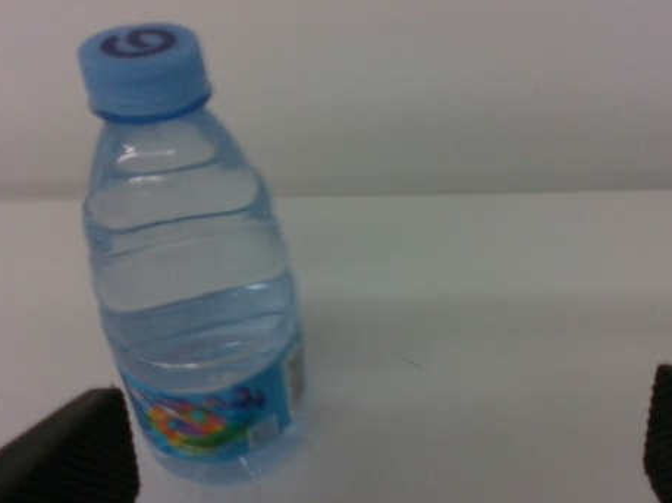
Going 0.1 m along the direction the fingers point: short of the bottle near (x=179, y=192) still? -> No.
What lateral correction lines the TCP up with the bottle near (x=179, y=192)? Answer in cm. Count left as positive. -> 5.7
